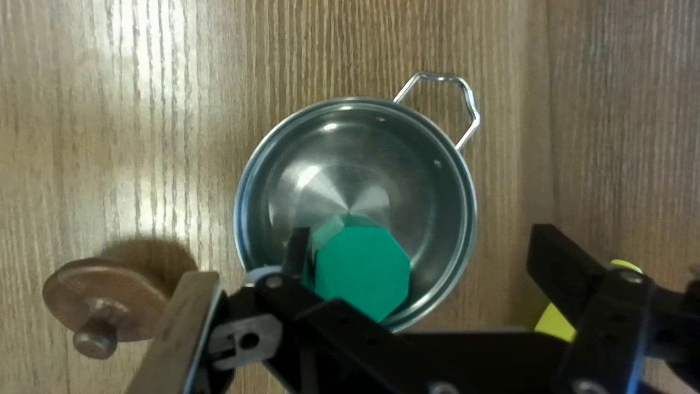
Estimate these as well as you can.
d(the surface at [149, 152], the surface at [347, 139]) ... 8.8cm
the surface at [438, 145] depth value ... 16.8cm
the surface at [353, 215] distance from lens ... 18.2cm
